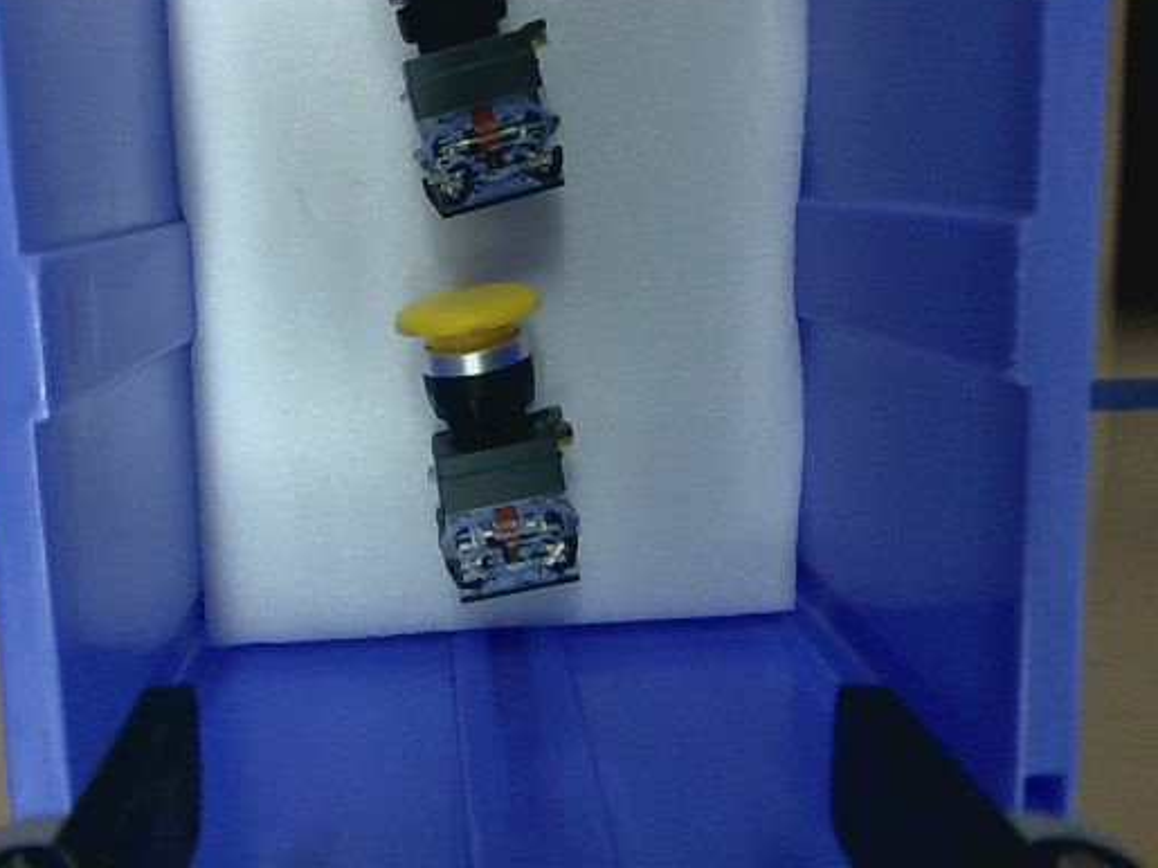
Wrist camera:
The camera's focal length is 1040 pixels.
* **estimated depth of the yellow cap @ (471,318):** 26.1 centimeters
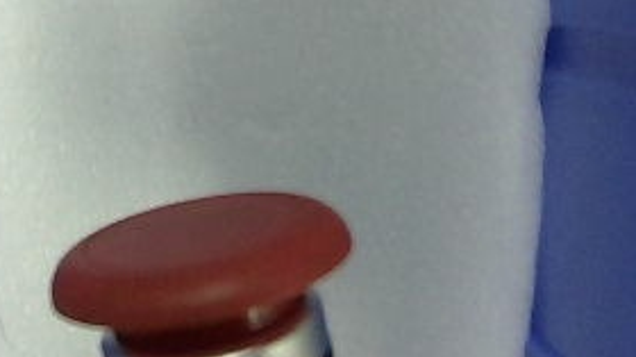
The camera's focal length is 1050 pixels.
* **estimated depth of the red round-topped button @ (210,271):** 14.6 centimeters
